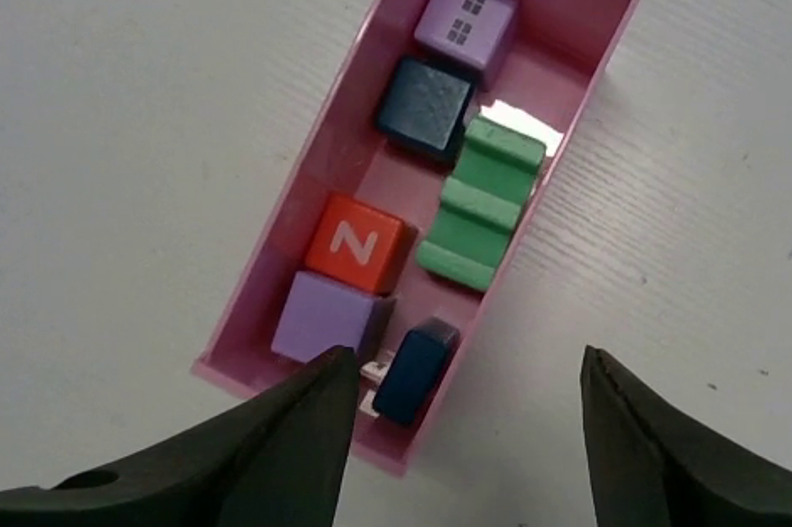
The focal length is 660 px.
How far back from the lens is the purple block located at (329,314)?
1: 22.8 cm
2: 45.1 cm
1
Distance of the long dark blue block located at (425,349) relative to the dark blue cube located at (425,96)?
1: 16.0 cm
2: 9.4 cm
2
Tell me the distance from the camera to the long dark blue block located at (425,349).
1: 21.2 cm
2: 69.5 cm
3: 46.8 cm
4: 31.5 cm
1
